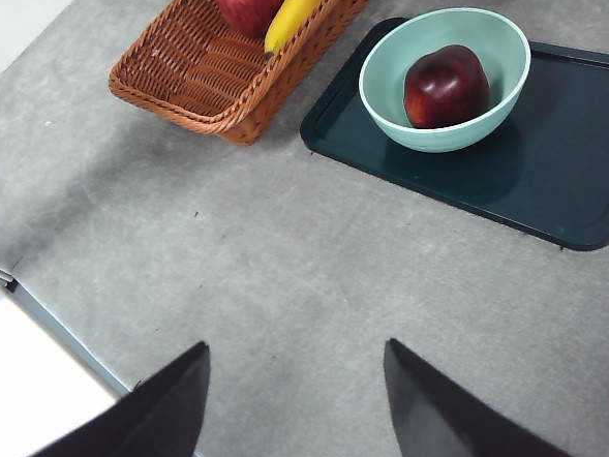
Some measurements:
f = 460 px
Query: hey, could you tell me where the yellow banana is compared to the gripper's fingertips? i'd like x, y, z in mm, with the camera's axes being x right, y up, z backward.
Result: (-6, 242, -322)
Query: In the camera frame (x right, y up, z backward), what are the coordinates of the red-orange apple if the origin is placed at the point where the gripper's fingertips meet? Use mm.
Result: (-49, 266, -356)
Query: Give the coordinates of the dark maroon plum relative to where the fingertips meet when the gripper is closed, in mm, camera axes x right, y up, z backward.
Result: (109, 143, -216)
